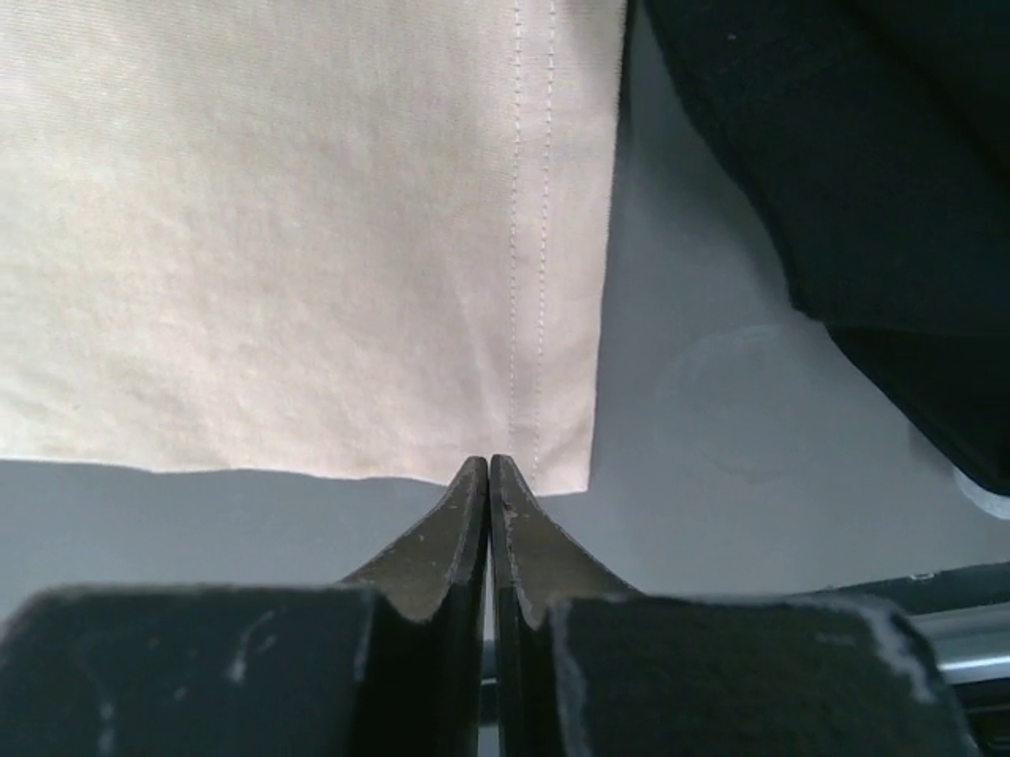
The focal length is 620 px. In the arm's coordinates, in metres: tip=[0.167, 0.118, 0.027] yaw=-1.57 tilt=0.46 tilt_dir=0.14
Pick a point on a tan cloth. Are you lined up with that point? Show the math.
Tan cloth: pixel (303, 227)
Spot straight below the gripper: (495, 429)
Gap right in the image ≈ -0.045 m
Gap up in the image ≈ 0.053 m
Image right, in the arm's axes = (cos(yaw), sin(yaw)) = (cos(-1.57), sin(-1.57)) = (0.001, -1.000)
Image up, in the arm's axes = (-sin(yaw), cos(yaw)) = (1.000, 0.001)
Move = gap right × image right + gap up × image up = -0.045 × (0.001, -1.000) + 0.053 × (1.000, 0.001) = (0.053, 0.045) m
Target = tip + move = (0.167, 0.118) + (0.053, 0.045) = (0.220, 0.163) m
Length of the move = √(0.053² + 0.045²) = 0.070 m
Lined up (within 0.02 m)? 0.070 ≥ 0.02, so no
